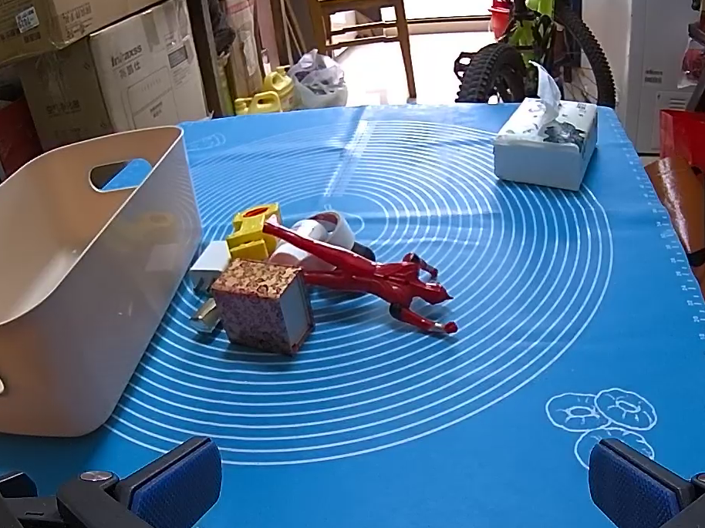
Prompt: Set the gripper width for the floral patterned box at (x=261, y=307): how wide is it in millimeters? Leave out the unit.
Response: 76

Prompt: Find the depth of the blue mat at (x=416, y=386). Give it in millimeters. Leave out the unit.
Response: 371

Prompt: How far back from the lens is the tissue box at (x=545, y=144) in millimeters? Leave out the unit.
Response: 534

